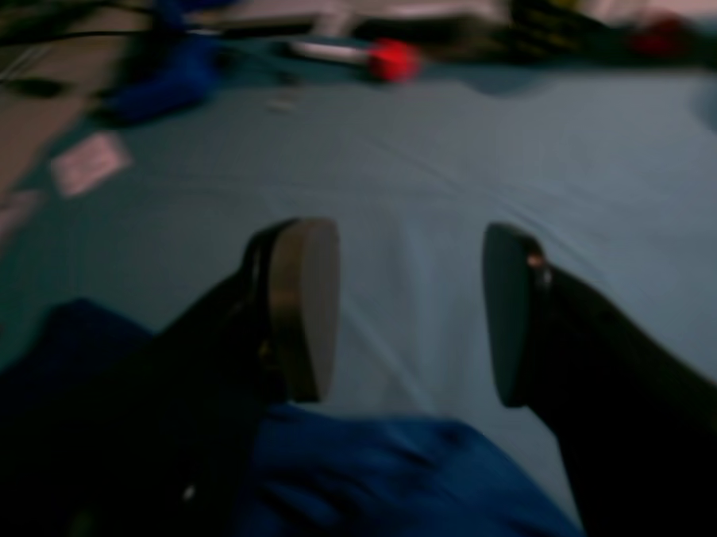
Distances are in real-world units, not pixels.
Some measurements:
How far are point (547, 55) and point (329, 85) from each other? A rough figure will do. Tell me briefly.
Around 23 cm, point to point.
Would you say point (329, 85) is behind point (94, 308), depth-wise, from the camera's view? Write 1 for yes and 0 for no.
1
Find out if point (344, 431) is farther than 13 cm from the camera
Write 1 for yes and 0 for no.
1
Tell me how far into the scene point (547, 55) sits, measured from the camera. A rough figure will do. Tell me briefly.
41 cm from the camera.
